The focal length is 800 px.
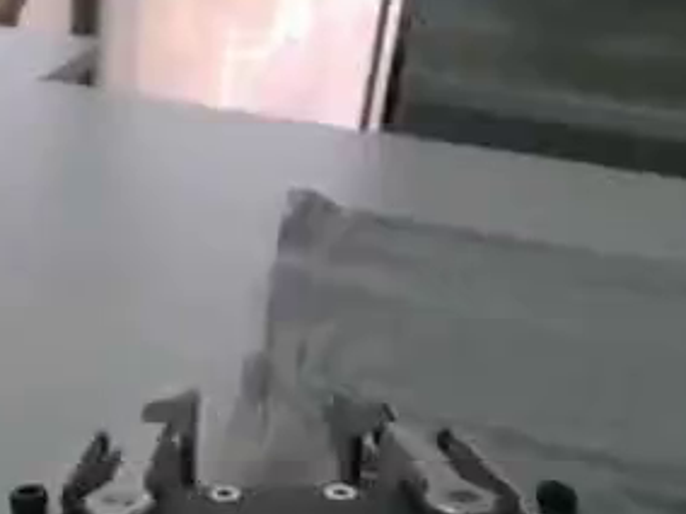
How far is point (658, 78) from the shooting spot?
1457 mm

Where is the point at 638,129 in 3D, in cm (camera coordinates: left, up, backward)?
(-43.6, 19.4, -126.7)

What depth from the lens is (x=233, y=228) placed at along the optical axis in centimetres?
50.0

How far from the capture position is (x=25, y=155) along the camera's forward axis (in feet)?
1.81

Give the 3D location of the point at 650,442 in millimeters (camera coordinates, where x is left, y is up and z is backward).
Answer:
(-131, -80, -373)

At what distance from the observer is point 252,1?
5.850 feet

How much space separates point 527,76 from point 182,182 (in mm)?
915

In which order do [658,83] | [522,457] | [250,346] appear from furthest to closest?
[658,83], [250,346], [522,457]

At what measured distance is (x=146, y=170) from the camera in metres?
0.56

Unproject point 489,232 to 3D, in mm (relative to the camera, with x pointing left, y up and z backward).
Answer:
(-95, 17, -558)

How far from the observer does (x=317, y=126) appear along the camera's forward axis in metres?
0.72

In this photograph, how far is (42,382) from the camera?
32.6 cm

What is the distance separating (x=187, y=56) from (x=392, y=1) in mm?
538

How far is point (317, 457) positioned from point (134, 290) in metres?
0.15

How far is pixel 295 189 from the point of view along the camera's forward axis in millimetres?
555

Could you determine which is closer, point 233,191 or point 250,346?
point 250,346

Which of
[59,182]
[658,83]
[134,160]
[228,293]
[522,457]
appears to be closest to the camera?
[522,457]

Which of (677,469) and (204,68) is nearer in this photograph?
(677,469)

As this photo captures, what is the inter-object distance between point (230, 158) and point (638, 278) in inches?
11.65

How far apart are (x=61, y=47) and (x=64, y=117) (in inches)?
10.03

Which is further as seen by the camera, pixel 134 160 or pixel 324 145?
pixel 324 145

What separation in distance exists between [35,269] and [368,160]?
32.2 cm

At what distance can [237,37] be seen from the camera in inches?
71.64
